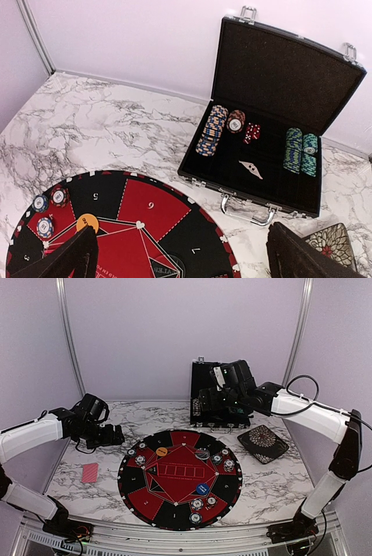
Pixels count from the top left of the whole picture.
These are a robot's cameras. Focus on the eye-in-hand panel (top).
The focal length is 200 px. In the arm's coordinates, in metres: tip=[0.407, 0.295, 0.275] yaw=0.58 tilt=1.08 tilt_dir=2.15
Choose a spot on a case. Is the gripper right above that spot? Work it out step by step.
Case: pixel (279, 76)
Spot straight below the gripper: (182, 256)
Error right in the image ≈ 0.201 m
Error up in the image ≈ 0.298 m
Image right, in the arm's axes = (cos(yaw), sin(yaw)) = (cos(0.58), sin(0.58)) = (0.836, 0.548)
Image up, in the arm's axes = (-sin(yaw), cos(yaw)) = (-0.548, 0.836)
Move = error right · image right + error up · image up = 0.201 · (0.836, 0.548) + 0.298 · (-0.548, 0.836) = (0.005, 0.359) m
New position = tip + move = (0.407, 0.295) + (0.005, 0.359) = (0.412, 0.654) m
Length of the move = √(0.005² + 0.359²) = 0.359 m
Lined up (within 0.02 m)? 0.359 ≥ 0.02, so no
